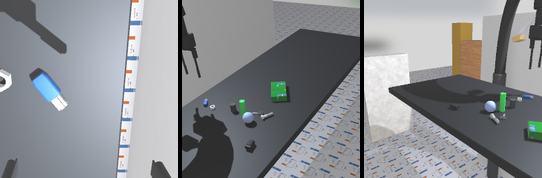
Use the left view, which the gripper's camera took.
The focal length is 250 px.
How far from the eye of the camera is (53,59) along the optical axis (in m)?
0.25

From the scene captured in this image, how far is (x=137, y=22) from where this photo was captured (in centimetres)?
106.2

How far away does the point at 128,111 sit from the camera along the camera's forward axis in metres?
1.20

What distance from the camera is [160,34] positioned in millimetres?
839

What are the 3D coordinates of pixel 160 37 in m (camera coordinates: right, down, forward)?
(0.233, -0.171, 0.838)

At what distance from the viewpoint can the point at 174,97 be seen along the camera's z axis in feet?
2.35

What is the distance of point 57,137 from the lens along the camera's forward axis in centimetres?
28.2

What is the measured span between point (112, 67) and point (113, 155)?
0.11m

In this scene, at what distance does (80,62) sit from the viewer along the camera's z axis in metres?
0.25

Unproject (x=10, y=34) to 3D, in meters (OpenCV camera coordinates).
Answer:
(-0.079, -0.054, 0.240)

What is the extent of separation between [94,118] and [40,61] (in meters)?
0.09

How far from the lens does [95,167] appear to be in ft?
0.98

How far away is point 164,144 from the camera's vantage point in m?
0.79

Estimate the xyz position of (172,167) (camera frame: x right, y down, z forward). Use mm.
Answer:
(235, 222, 723)
